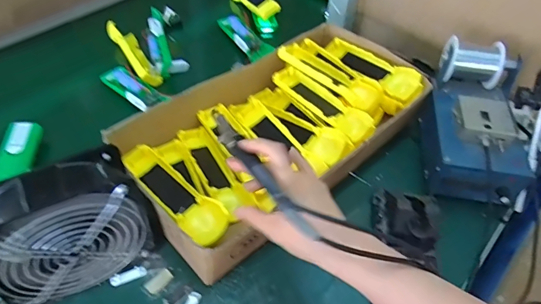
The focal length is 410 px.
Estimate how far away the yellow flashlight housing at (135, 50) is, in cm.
72.0
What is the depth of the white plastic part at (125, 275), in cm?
46.6
